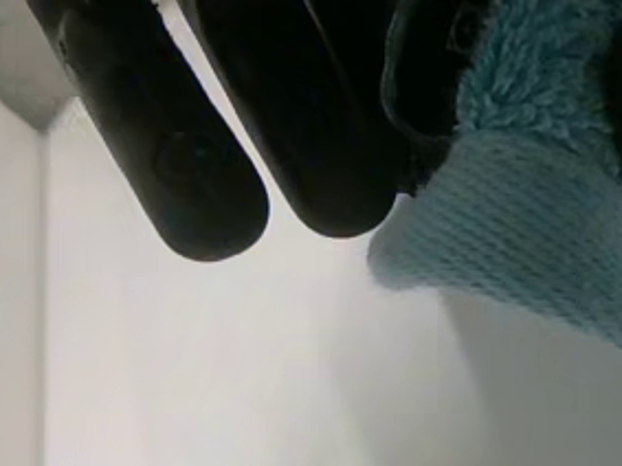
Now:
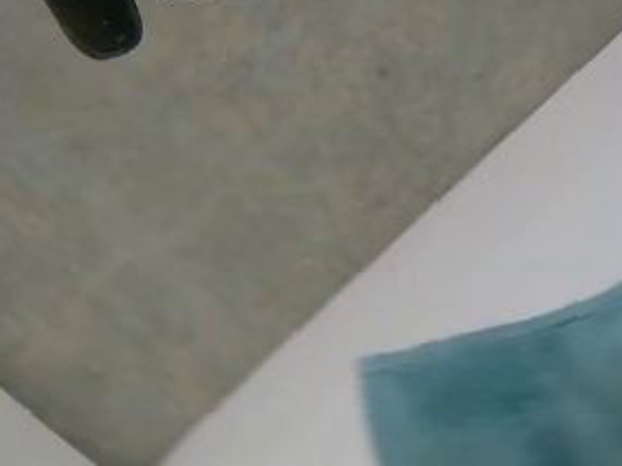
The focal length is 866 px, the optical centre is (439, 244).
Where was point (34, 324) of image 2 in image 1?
out of view
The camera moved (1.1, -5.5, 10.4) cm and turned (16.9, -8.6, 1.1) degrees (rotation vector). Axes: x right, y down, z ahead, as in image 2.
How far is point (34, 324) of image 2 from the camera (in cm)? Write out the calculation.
Match in image 1: out of view, so can't triangulate
Depth ≈ 62.1 cm
